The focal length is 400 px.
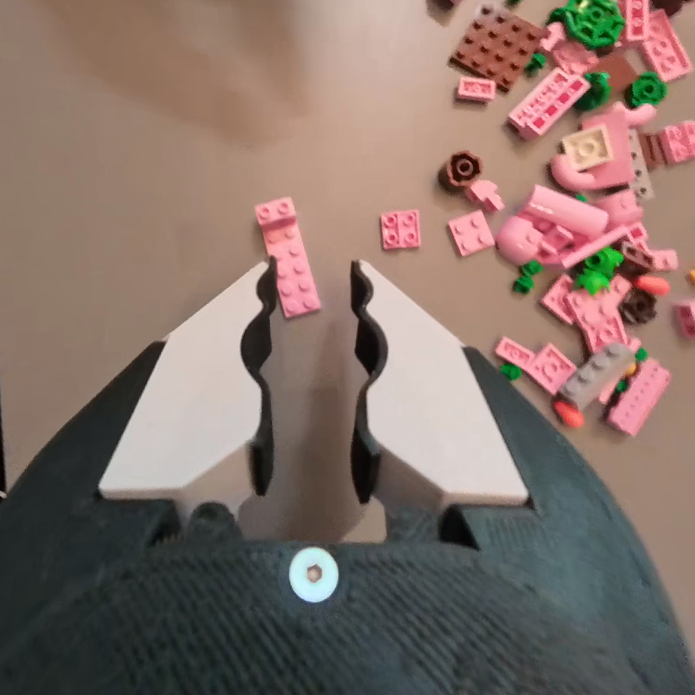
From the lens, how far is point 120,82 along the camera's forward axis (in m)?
0.16

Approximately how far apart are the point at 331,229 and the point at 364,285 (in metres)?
0.07

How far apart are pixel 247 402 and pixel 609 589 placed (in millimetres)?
61

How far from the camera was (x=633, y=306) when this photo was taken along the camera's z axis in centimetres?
18.8

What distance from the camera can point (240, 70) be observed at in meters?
0.16

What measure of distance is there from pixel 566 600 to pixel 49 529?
0.07 meters

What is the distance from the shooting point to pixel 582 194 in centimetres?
18.5

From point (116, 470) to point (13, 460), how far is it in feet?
0.49

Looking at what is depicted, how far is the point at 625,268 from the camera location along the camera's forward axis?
0.611 ft

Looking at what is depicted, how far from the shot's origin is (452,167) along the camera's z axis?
6.77 inches

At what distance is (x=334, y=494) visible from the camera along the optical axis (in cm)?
18.5

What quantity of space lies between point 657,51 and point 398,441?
0.23 meters

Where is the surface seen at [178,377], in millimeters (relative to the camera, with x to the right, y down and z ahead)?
(-36, 6, 82)

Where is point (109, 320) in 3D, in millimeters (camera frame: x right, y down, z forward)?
(-106, -13, 168)

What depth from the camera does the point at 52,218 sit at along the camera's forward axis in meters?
0.16

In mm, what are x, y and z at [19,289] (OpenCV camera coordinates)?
(-145, -26, 162)

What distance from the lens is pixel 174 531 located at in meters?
0.07
